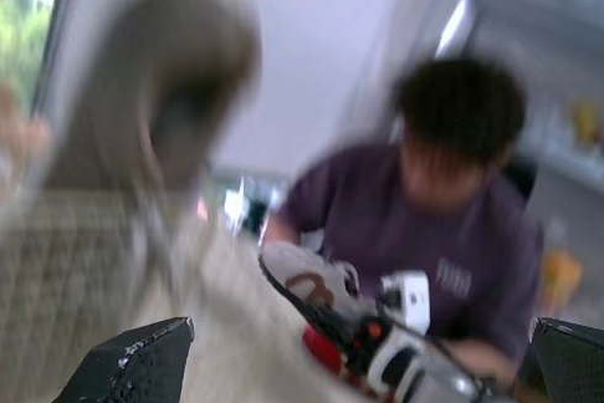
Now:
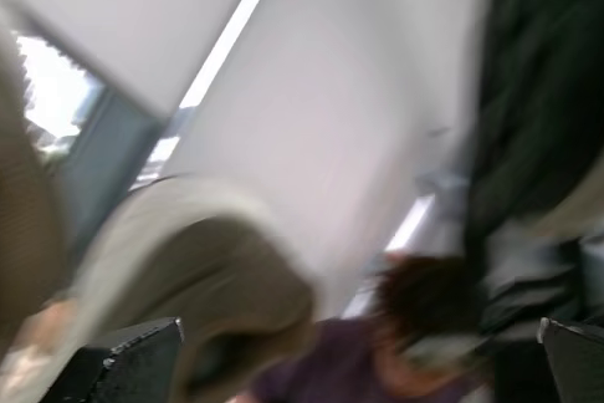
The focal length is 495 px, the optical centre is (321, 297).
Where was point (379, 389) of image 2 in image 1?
[407, 202]
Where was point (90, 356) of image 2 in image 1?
on the gripper
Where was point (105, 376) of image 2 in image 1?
on the gripper
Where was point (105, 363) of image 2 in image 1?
on the gripper
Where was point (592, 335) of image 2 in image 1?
on the gripper
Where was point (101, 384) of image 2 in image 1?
on the gripper
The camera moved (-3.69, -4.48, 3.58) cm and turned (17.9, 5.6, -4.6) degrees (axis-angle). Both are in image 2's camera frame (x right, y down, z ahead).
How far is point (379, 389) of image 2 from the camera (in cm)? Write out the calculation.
In image 1: (407, 202)
Lens distortion: small
Corrected for the turn = (407, 202) rotated by (-17.9, -5.6, 4.6) degrees = (358, 363)
Disparity in y = 363 - 389 = -26 px
Pixels from centre = 363 - 297 = 66 px
Depth = (focal length · move down - pixels from centre · move ahead) / disparity = (495 · (-4.48) - 66 · 3.58) / (-26) = (-2217.6 - 236.28) / (-26) = -2453.88 / (-26) = 94.4 cm
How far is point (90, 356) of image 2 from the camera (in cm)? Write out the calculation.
In image 1: it moves with the camera, so can't triangulate
Depth ≈ 7.4 cm
